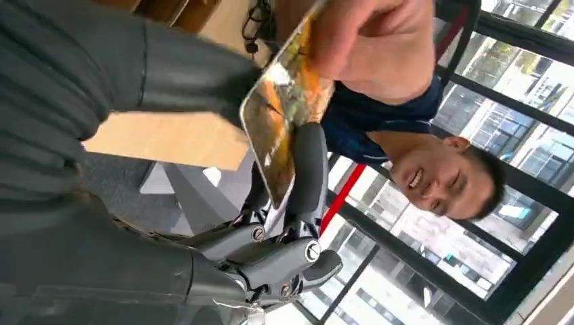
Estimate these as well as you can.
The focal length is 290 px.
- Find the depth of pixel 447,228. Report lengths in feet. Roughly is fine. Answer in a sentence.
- The estimated depth of pixel 447,228 from the camera is 11 feet.
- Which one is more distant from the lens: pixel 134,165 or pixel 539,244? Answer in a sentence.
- Of the two, pixel 134,165 and pixel 539,244, the farther is pixel 539,244.
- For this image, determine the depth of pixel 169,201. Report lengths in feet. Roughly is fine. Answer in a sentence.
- From the viewpoint of this photo, pixel 169,201 is 7 feet away.
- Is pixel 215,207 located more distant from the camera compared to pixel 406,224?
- no
